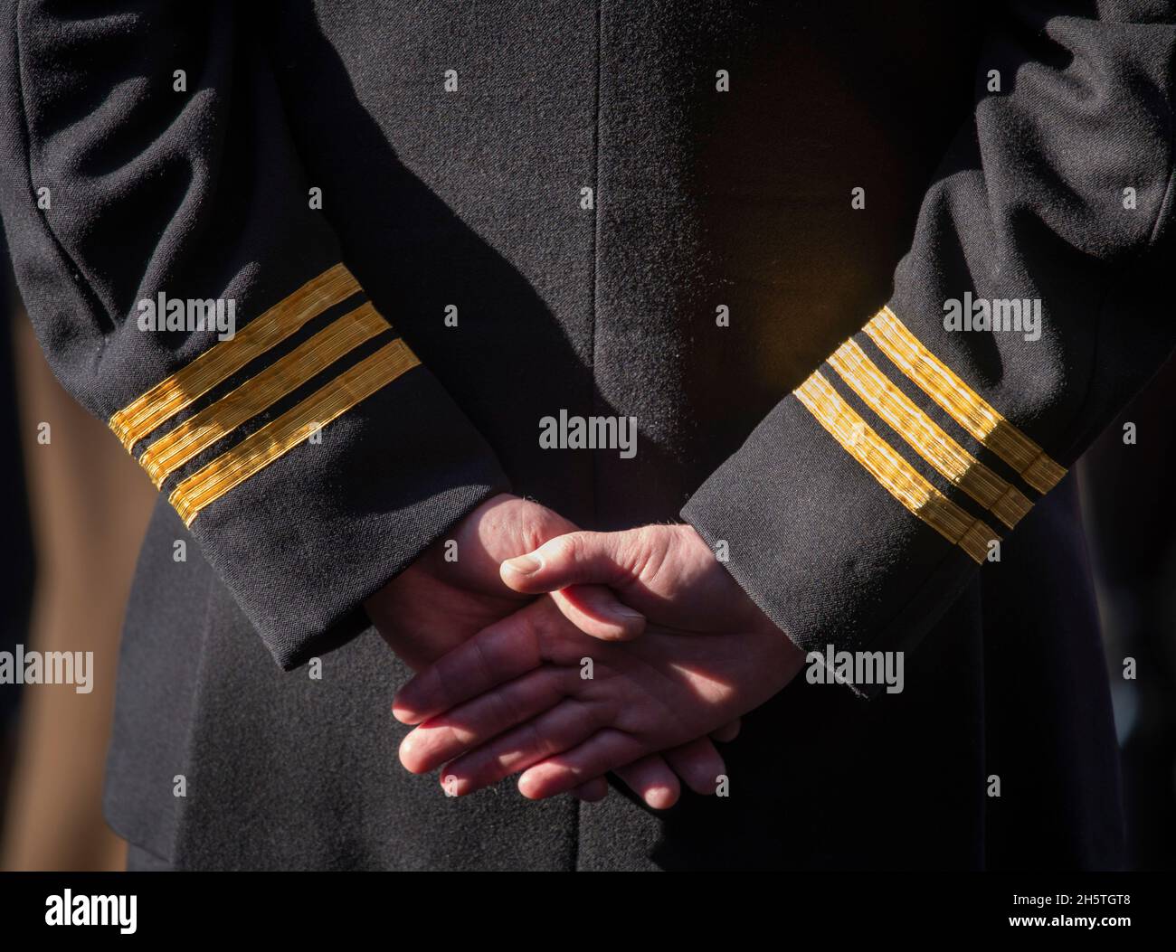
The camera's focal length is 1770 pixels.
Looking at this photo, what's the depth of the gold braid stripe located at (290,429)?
The gold braid stripe located at (290,429) sits about 32 in away.
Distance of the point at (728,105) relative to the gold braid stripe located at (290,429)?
~10 in
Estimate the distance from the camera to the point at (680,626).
32 in or so.
